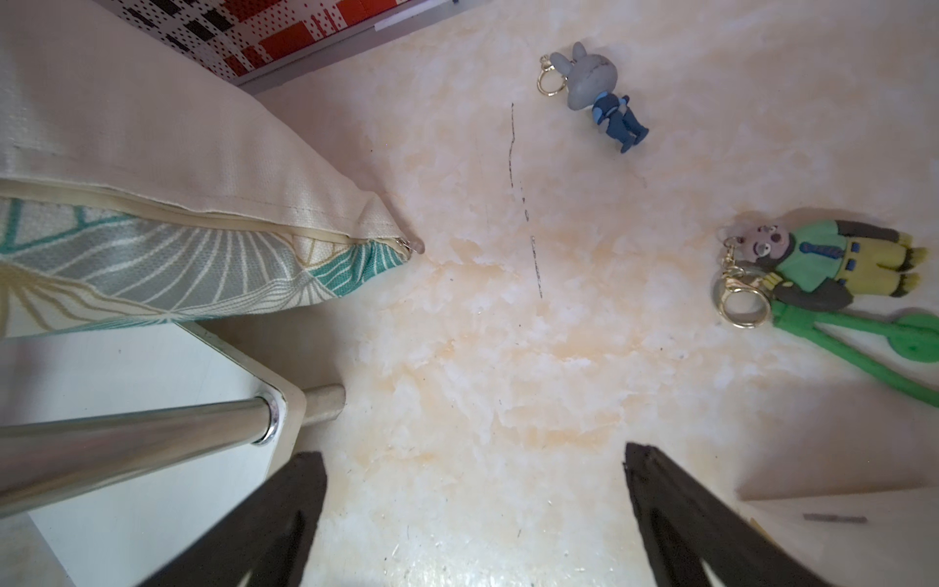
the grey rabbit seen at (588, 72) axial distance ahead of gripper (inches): 7.3
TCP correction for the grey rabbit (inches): right: 2.8 / up: 4.3
